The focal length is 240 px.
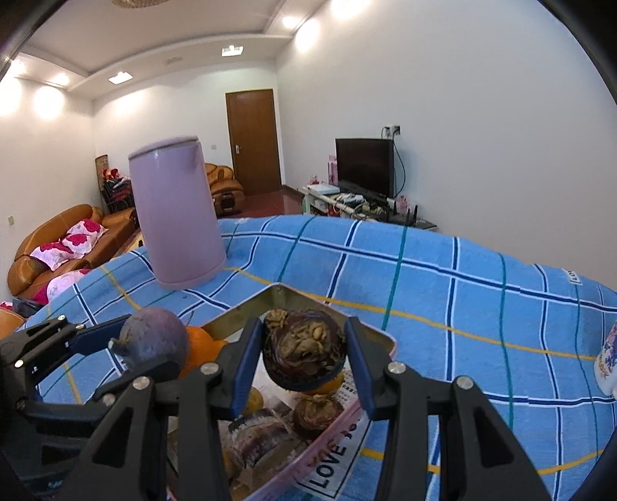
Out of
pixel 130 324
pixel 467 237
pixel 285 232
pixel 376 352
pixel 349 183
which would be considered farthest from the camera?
pixel 349 183

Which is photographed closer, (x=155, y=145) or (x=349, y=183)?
(x=155, y=145)

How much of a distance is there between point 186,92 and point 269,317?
15.274 feet

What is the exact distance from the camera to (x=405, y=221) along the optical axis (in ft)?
4.547

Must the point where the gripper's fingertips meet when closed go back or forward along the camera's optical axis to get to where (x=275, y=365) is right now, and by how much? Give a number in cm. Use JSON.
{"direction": "back", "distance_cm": 2.7}

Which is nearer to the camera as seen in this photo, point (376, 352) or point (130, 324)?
point (376, 352)

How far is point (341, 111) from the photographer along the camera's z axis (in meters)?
2.022

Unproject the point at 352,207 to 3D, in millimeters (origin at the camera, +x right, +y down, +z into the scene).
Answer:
(394, -437, 1765)

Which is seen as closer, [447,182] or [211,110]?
[447,182]

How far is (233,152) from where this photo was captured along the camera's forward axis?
149.83 inches

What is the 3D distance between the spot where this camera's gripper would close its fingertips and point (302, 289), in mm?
188

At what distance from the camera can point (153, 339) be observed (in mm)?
110

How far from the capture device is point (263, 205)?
11.806 feet

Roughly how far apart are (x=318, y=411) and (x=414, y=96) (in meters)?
1.787

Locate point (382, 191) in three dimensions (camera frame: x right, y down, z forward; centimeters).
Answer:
(61.3, -55.0, 166.7)

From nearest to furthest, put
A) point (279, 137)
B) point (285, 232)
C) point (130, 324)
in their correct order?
point (130, 324), point (285, 232), point (279, 137)

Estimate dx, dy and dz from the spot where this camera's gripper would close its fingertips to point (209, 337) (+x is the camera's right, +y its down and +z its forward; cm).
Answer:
(-7.4, 2.2, 4.1)

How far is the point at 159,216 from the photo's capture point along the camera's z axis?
0.291 meters

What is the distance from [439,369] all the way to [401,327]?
0.067 meters

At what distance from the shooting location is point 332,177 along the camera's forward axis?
94.99 inches

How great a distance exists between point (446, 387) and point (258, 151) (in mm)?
4531

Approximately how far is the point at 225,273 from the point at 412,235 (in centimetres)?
29.3

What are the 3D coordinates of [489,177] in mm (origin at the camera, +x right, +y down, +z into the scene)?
(1014, -468, 913)

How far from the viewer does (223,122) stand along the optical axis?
351.9 cm

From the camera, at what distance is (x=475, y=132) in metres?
0.888

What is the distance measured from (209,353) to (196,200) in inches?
9.40

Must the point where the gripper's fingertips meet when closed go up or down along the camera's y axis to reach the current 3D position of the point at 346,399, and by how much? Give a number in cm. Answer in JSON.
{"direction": "down", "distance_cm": 7.8}
